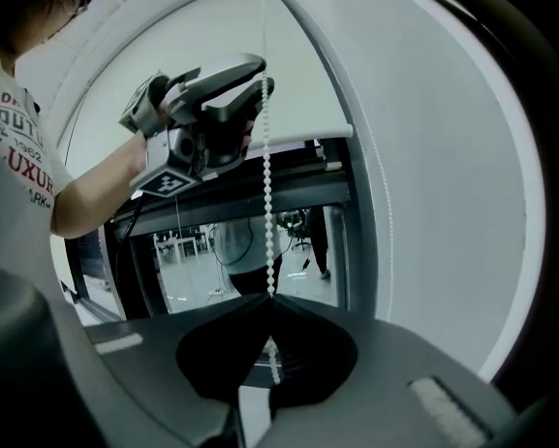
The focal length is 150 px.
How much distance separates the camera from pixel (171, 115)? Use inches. ~4.3 in
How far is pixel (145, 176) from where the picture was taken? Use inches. ~4.5 in
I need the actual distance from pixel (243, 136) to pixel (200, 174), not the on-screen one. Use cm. ~6.9 cm
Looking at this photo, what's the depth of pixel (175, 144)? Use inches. ~4.4 in
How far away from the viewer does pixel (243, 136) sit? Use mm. ~148 mm
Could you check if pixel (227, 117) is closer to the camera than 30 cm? yes
